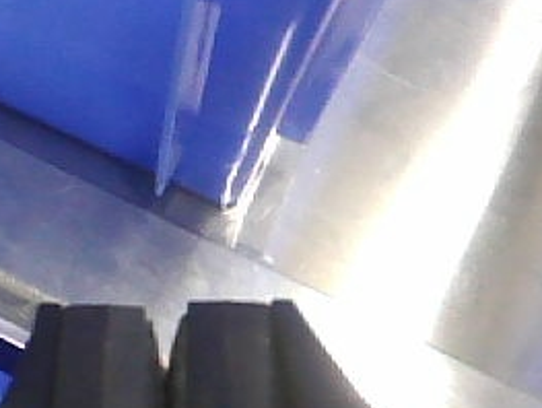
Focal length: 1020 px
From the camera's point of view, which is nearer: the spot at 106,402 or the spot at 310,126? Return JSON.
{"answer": "spot at 106,402"}
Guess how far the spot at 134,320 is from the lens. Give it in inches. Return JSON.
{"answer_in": 4.3}
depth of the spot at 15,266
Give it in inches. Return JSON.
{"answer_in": 10.7}
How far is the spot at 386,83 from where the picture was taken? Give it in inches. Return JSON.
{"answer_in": 13.5}
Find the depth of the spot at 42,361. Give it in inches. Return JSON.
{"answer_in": 4.0}
